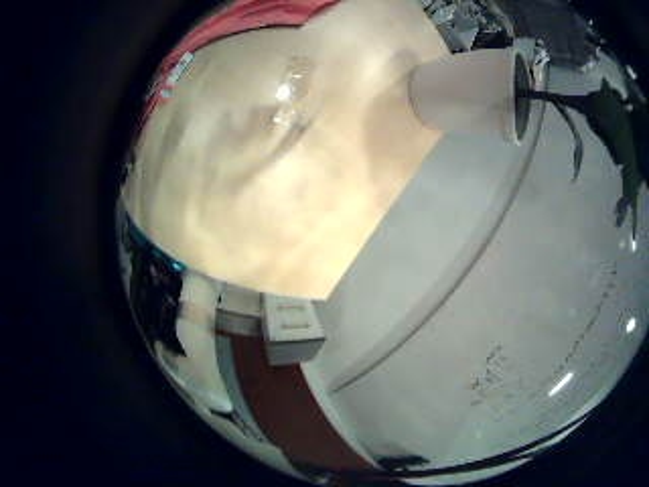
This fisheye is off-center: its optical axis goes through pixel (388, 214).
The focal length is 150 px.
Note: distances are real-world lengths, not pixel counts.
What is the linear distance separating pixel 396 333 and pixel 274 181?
2.819ft

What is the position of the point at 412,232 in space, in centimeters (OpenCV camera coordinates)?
(13.1, 9.9, 84.2)

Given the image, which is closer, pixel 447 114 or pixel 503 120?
pixel 503 120

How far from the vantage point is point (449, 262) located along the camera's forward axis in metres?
0.671

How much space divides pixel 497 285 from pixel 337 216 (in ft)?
2.150

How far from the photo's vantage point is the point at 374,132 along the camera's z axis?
273 millimetres

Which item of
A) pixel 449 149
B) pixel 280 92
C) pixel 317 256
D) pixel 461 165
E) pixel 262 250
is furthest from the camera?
pixel 449 149

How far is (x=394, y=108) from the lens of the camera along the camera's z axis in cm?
27.1

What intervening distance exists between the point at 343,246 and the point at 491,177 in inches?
29.68

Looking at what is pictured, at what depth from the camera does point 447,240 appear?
28.11 inches

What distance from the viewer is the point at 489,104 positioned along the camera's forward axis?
165mm

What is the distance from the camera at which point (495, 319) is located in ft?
1.487

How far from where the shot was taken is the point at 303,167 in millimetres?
229

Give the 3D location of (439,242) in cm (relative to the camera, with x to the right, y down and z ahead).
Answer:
(24.9, 14.0, 73.5)

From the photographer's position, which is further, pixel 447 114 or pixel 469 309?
pixel 469 309

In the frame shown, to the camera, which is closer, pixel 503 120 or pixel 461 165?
pixel 503 120

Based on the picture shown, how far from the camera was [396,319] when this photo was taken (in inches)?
27.96

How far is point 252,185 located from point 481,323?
834mm

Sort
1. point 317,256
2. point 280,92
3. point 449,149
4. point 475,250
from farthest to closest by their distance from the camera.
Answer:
point 449,149, point 475,250, point 317,256, point 280,92

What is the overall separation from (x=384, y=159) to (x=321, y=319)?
1.344 m

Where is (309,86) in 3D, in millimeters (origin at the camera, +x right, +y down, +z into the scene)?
(-125, -200, 173)

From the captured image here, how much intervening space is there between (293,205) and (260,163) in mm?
93

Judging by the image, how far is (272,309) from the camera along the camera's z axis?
76.1 centimetres
